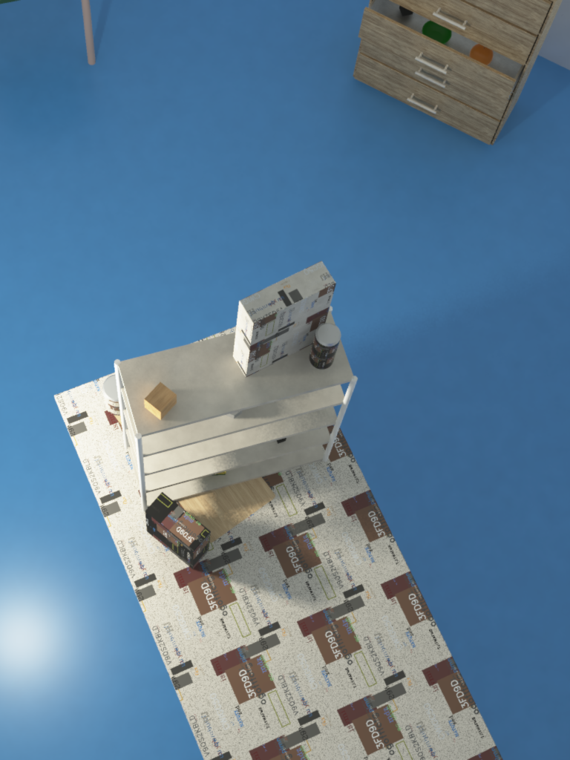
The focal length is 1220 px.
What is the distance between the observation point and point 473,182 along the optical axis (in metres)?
4.482

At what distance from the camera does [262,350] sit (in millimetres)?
2500

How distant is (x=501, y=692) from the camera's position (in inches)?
149.77

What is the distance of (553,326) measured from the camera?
4.291 m

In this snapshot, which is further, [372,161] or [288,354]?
[372,161]

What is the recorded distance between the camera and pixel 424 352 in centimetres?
421.2

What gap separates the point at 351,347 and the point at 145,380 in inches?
67.25

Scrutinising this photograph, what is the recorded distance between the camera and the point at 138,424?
2.537m

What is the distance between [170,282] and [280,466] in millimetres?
1313

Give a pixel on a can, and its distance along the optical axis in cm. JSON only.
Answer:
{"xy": [324, 346], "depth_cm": 249.8}

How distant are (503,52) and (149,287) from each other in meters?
1.436

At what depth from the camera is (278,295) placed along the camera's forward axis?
236.3 cm

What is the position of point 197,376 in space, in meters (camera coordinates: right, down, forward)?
(-0.187, -0.007, 2.587)

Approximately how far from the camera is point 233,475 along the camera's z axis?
3088mm

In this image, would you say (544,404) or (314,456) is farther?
(544,404)

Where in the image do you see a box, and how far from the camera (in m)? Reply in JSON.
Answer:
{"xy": [282, 318], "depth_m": 2.394}

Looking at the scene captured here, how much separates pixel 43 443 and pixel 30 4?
1.756 metres

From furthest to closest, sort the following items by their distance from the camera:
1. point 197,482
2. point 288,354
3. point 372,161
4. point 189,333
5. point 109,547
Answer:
1. point 372,161
2. point 189,333
3. point 109,547
4. point 197,482
5. point 288,354

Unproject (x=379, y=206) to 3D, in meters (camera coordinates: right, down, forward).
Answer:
(0.342, -0.627, 4.412)
